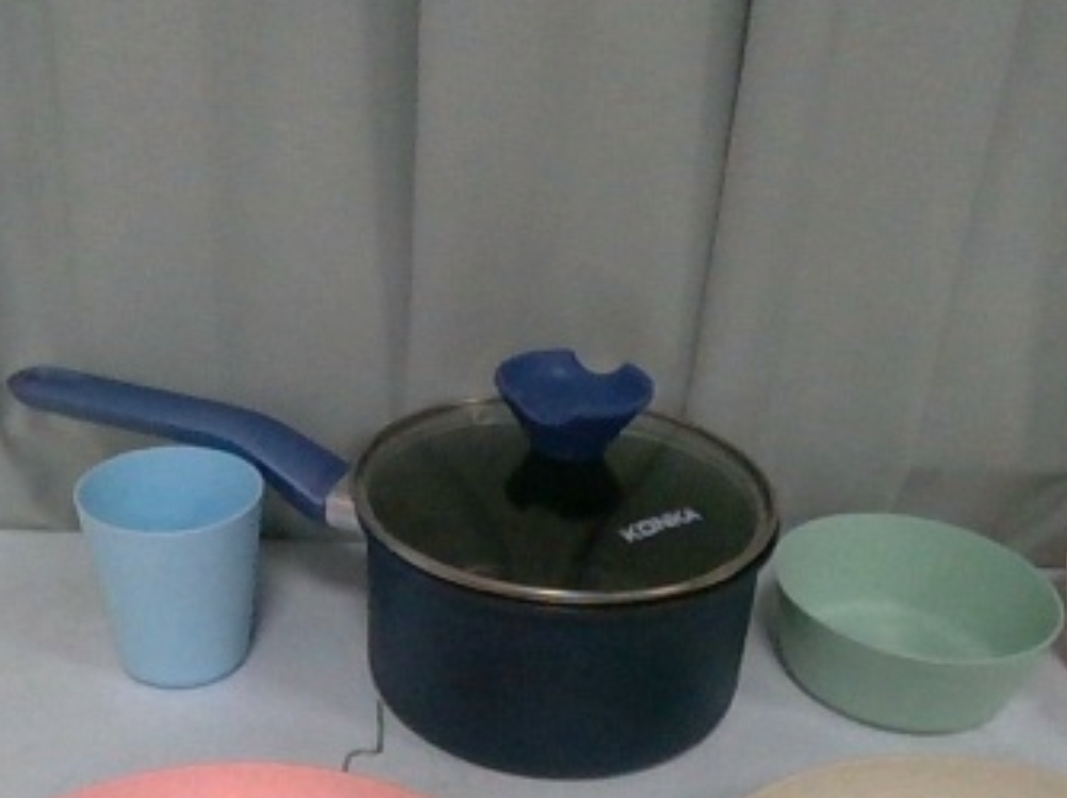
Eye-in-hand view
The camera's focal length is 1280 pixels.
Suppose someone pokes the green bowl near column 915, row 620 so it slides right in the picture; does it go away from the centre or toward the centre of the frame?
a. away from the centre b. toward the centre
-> a
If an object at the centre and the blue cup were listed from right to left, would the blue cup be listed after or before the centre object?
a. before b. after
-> b
